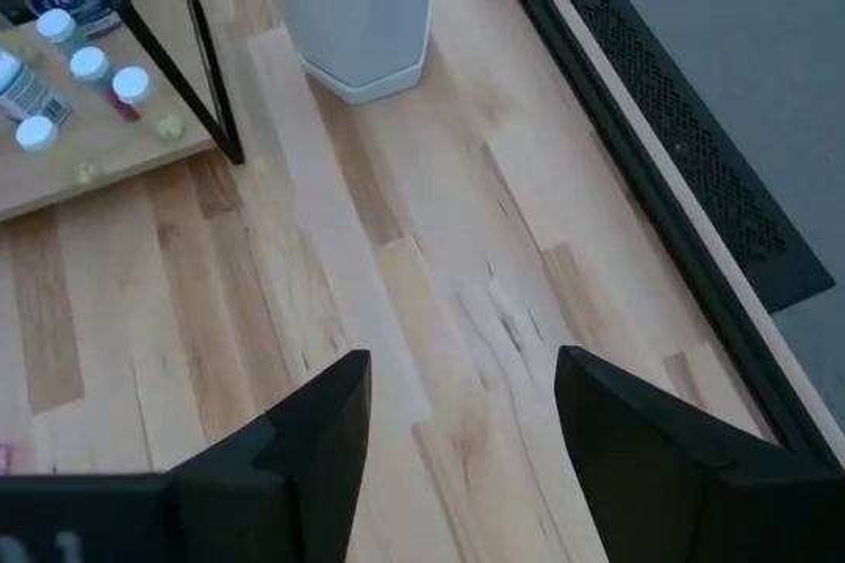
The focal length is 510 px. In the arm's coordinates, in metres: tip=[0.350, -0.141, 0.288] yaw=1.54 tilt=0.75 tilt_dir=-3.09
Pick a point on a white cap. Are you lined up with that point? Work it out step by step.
White cap: pixel (36, 135)
Going straight down, the gripper lands at: (460, 457)
Error right in the image ≈ -0.299 m
Error up in the image ≈ 0.212 m
Image right, in the arm's axes = (cos(yaw), sin(yaw)) = (cos(1.54), sin(1.54)) = (0.031, 1.000)
Image up, in the arm's axes = (-sin(yaw), cos(yaw)) = (-1.000, 0.031)
Move = error right · image right + error up · image up = -0.299 · (0.031, 1.000) + 0.212 · (-1.000, 0.031) = (-0.221, -0.292) m
New position = tip + move = (0.350, -0.141) + (-0.221, -0.292) = (0.129, -0.433) m
Length of the move = √((-0.221)² + (-0.292)²) = 0.366 m
Lined up (within 0.02 m)? 0.366 ≥ 0.02, so no
